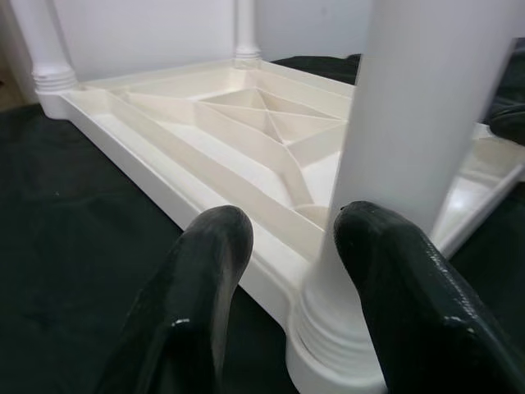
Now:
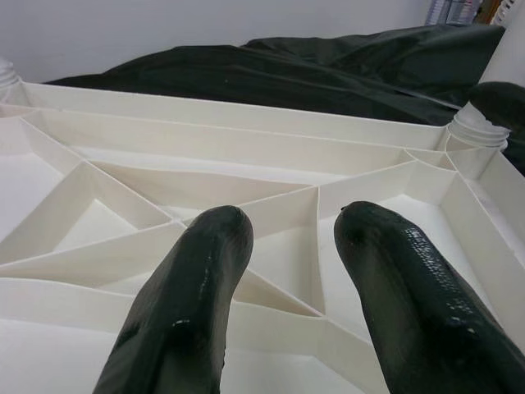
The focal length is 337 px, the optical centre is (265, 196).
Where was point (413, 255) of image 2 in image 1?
on the gripper
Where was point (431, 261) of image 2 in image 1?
on the gripper
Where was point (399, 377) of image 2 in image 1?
on the gripper
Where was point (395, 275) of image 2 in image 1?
on the gripper
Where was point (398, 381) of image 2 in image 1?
on the gripper
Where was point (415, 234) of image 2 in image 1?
on the gripper
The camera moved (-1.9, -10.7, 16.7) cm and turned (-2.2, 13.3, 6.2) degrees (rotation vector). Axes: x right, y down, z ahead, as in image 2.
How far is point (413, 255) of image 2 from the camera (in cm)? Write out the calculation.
Match in image 1: it moves with the camera, so can't triangulate
Depth ≈ 6.7 cm
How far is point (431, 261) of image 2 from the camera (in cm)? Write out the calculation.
Match in image 1: it moves with the camera, so can't triangulate
Depth ≈ 6.5 cm
